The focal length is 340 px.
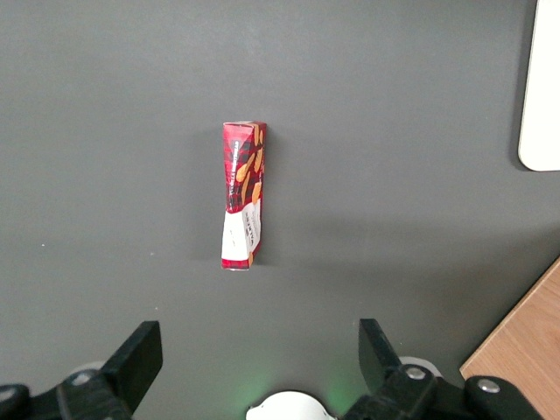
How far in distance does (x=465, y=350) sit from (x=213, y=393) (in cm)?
49.6

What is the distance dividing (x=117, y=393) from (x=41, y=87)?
624mm

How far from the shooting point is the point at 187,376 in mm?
685

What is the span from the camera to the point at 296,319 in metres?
0.631

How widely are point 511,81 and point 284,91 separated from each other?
33.7 cm

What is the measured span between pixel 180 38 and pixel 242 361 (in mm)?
584

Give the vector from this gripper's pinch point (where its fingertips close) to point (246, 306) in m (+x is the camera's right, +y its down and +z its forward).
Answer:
(-0.055, 0.119, 0.469)

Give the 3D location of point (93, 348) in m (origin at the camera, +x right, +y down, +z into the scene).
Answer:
(-0.386, 0.273, 0.687)

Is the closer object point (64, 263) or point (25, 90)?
point (25, 90)

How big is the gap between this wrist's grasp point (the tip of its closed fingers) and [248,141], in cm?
32.4

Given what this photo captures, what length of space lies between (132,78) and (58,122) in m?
0.156

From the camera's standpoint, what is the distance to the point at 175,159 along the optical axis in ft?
1.876

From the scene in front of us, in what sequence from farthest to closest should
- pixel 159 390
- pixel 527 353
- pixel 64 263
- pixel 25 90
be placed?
pixel 159 390
pixel 64 263
pixel 25 90
pixel 527 353

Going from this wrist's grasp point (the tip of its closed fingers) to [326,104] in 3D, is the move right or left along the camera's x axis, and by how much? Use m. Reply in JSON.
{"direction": "right", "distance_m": 0.081}

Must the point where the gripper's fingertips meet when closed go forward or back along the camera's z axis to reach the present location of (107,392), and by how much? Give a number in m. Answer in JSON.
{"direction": "back", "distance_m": 0.066}

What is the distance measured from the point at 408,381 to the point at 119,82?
0.599 meters

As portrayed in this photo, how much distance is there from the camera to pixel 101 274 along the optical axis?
64.1 cm

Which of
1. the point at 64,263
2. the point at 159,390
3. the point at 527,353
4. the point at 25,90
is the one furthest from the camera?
the point at 159,390

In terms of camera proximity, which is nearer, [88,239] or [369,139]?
[369,139]

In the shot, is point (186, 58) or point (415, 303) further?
point (415, 303)

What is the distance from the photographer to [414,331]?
61.7 centimetres

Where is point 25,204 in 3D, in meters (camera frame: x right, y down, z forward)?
(-0.469, -0.019, 0.616)

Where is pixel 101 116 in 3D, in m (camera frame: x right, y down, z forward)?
(-0.303, -0.163, 0.563)

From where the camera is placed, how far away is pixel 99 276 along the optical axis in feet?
2.108

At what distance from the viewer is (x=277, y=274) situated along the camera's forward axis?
0.610 m

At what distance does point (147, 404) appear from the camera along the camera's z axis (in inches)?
28.08

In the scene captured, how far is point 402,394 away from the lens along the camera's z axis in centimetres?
9.5
